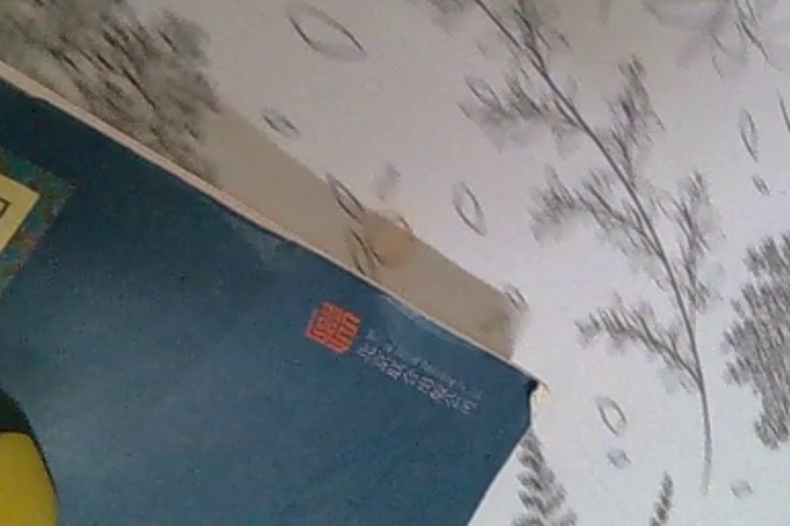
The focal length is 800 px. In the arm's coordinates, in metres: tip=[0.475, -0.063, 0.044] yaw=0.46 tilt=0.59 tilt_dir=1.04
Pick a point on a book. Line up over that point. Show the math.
Book: at (164, 418)
Spot straight below the gripper: (362, 404)
Offset right in the image ≈ -0.026 m
Offset up in the image ≈ 0.004 m
Image right, in the arm's axes = (cos(yaw), sin(yaw)) = (cos(0.46), sin(0.46)) = (0.896, 0.444)
Image up, in the arm's axes = (-sin(yaw), cos(yaw)) = (-0.444, 0.896)
Move = offset right * image right + offset up * image up = -0.026 * (0.896, 0.444) + 0.004 * (-0.444, 0.896) = (-0.025, -0.008) m
Target = tip + move = (0.475, -0.063) + (-0.025, -0.008) = (0.450, -0.071) m
Distance to move = sqrt((-0.025)^2 + (-0.008)^2) = 0.026 m
Lined up before the move (within 0.02 m)? 0.026 >= 0.02, so no
